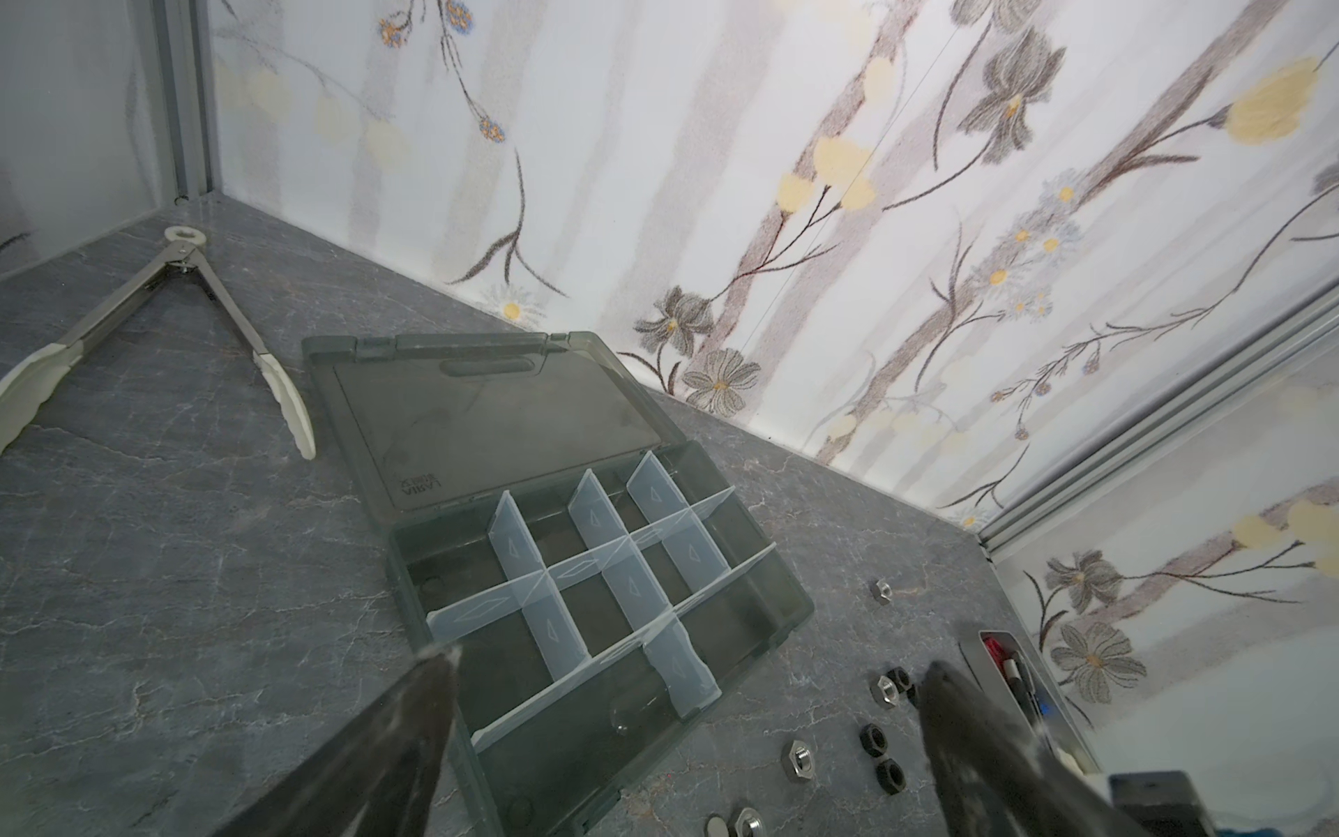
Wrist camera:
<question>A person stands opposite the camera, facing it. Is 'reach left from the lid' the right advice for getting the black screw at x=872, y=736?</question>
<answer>yes</answer>
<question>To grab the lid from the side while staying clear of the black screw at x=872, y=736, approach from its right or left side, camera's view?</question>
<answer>left</answer>
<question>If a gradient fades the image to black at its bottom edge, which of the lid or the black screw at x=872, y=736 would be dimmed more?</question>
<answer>the black screw</answer>
